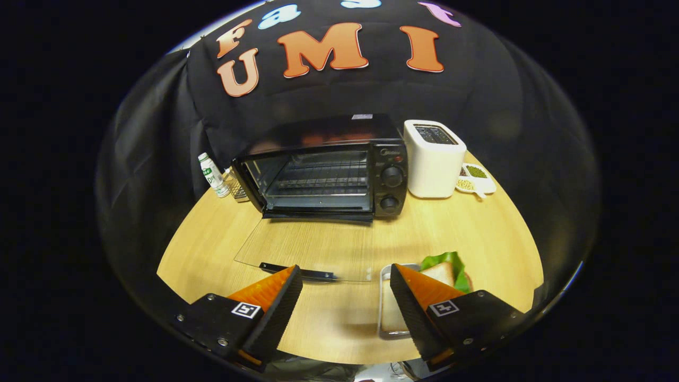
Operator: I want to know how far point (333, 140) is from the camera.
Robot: ~27.0 cm
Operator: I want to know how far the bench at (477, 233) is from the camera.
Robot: ~28.7 cm
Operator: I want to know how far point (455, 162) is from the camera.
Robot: ~30.5 cm
